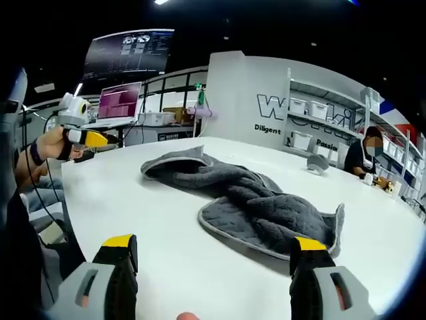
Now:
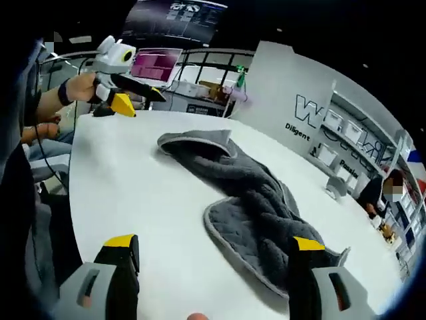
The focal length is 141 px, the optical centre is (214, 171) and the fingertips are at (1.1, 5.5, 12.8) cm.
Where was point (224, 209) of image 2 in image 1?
[214, 208]
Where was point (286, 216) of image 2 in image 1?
[269, 195]
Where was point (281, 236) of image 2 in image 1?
[269, 212]
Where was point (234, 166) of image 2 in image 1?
[212, 171]
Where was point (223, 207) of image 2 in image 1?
[213, 207]
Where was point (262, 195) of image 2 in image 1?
[243, 186]
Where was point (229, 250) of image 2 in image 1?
[229, 237]
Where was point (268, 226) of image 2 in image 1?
[257, 209]
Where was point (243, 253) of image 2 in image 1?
[243, 237]
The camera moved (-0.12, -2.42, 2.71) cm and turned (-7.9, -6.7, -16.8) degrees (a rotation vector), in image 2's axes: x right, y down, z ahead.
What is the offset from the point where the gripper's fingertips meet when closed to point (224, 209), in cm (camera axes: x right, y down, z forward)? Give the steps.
In image 1: (214, 208)
Lens distortion: small
Without the rotation = (214, 208) rotated by (7.9, 6.7, 16.8) degrees = (222, 189)
Parallax in y = 189 − 209 = -20 px
Pixels from centre = 189 − 171 = 18 px
Depth = (focal length × move down − pixels from centre × move ahead) ÷ parallax = (141 × (-2.42) − 18 × 2.71) ÷ (-20) = (-341.22 − 48.78) ÷ (-20) = -390 ÷ (-20) = 19.5 cm
Right of the camera = (x − centre x) × depth ÷ focal length = (224 − 214) × 19.5 ÷ 141 = 1.4 cm
Down from the camera = (y − centre y) × depth ÷ focal length = (209 − 171) × 19.5 ÷ 141 = 5.3 cm
From the fingertips = (right, down, depth) − fingertips = (1.4, 5.3, 19.5) − (1.1, 5.5, 12.8) = (0.3, -0.2, 6.7) cm
Between the fingers? no
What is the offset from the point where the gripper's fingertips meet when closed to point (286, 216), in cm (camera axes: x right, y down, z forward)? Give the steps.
In image 1: (269, 195)
Lens distortion: too large to triangulate
Depth by eye ≈ 16.2 cm
Right of the camera ≈ 9.5 cm
Down from the camera ≈ 5.9 cm
From the fingertips = (right, down, depth) − fingertips = (9.5, 5.9, 16.2) − (1.1, 5.5, 12.8) = (8.4, 0.4, 3.4) cm
Between the fingers? no
